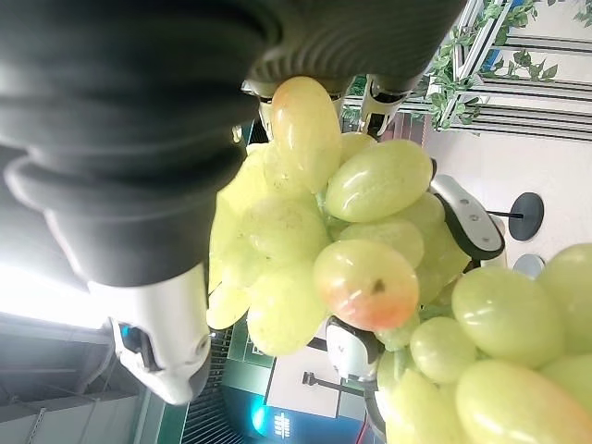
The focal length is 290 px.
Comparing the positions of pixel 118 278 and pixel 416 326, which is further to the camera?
pixel 416 326

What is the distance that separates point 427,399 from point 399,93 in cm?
11.4

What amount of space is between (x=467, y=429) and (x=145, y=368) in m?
0.082

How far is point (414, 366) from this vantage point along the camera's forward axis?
0.093 meters

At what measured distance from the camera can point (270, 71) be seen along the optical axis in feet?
0.253

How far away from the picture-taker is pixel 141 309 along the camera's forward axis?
66 mm

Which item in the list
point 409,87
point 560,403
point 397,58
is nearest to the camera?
point 560,403

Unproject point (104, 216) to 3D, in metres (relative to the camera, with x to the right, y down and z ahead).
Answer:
(-0.032, -0.003, 0.053)

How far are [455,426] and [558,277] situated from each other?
0.156ft

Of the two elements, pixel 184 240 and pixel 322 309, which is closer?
pixel 184 240

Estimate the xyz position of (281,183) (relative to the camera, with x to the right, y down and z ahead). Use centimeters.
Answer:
(0.0, -1.7, 9.5)

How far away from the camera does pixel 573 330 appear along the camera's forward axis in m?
0.069

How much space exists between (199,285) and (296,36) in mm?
61

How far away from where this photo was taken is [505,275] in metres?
0.080

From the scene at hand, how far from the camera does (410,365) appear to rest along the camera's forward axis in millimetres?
95

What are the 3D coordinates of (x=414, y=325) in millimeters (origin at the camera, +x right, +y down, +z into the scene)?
(44, 29, 96)

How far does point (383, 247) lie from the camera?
0.084 m

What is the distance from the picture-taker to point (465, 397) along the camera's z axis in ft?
0.238

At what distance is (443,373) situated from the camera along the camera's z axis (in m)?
0.083

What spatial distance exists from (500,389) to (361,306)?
35 mm

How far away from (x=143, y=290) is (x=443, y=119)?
4.087ft

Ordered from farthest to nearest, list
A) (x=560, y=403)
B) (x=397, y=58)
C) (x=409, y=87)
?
1. (x=409, y=87)
2. (x=397, y=58)
3. (x=560, y=403)

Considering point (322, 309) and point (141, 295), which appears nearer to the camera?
point (141, 295)
